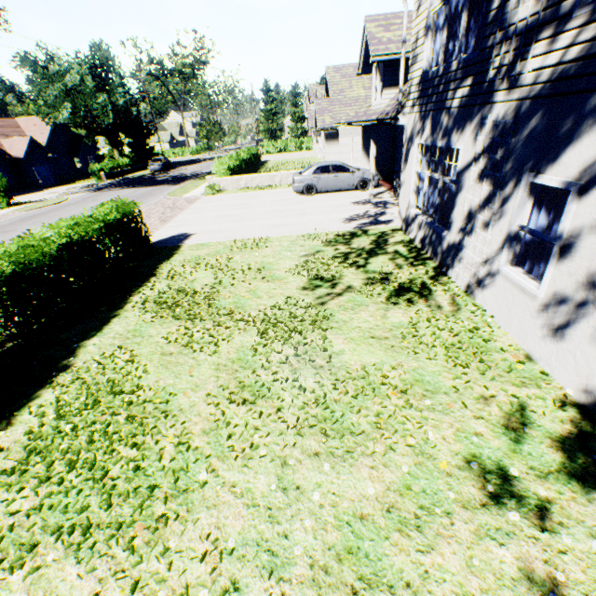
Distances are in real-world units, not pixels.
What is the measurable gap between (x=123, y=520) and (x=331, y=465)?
2292 mm

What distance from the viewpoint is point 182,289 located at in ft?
25.6

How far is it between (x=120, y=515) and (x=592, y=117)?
273 inches

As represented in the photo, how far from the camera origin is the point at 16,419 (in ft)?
14.9

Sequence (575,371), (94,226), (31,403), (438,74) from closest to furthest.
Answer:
1. (575,371)
2. (31,403)
3. (438,74)
4. (94,226)

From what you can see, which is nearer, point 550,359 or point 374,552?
point 374,552

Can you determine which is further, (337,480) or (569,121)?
(569,121)

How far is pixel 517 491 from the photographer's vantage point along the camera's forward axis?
3.09 m

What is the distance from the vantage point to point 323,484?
3.32m

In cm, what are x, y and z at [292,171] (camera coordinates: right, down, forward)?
(-36, -891, 2103)

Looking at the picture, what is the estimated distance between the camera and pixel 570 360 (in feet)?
13.1

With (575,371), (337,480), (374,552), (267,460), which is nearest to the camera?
(374,552)

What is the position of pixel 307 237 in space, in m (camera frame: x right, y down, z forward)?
(0.35, -2.16, 10.71)

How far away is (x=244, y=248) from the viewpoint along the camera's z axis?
33.8ft

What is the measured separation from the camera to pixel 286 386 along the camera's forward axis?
4.64 meters

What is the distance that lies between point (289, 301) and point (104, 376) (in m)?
3.83

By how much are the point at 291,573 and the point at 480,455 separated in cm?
238

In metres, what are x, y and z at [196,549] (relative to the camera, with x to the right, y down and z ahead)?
(-0.98, 2.45, 2.90)

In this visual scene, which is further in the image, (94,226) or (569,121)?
(94,226)

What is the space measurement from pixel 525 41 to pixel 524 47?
66 millimetres

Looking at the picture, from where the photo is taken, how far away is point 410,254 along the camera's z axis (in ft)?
28.2

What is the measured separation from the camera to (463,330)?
17.8ft

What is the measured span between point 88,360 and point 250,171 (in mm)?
28121
